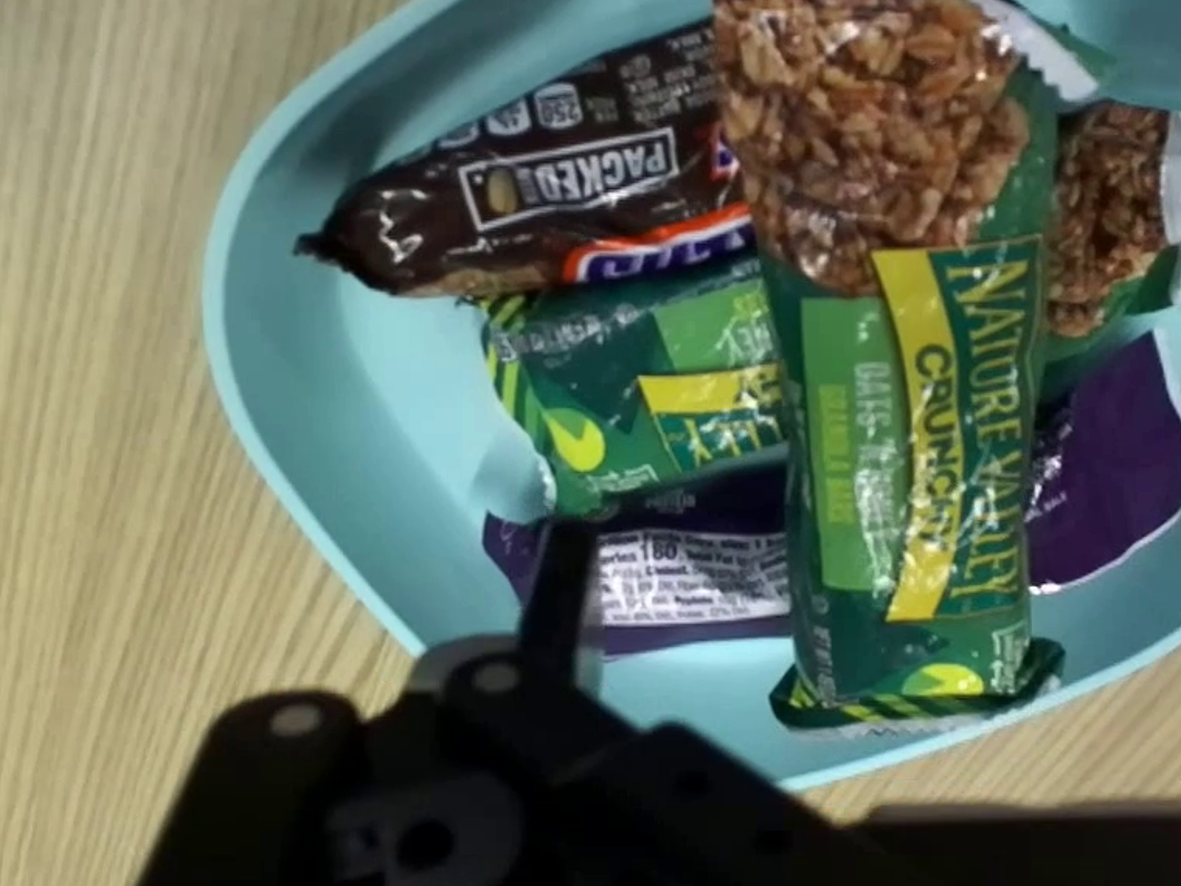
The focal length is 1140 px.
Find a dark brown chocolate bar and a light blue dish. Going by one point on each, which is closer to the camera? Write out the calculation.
Dark brown chocolate bar: pixel (576, 165), depth: about 19.8 cm
Light blue dish: pixel (317, 353), depth: about 22.3 cm
Compare the depths: 19.8 < 22.3
Closer: dark brown chocolate bar
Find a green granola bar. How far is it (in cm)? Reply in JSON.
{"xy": [900, 401], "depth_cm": 18.4}
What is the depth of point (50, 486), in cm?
25.6
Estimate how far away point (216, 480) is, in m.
0.254
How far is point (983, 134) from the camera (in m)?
0.164
